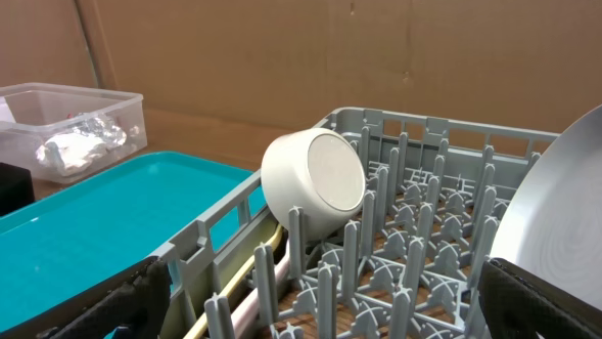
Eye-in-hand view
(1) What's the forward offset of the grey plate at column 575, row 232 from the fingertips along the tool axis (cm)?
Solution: 11.9 cm
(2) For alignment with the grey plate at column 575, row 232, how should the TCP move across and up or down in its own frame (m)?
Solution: right: 0.178 m, down: 0.078 m
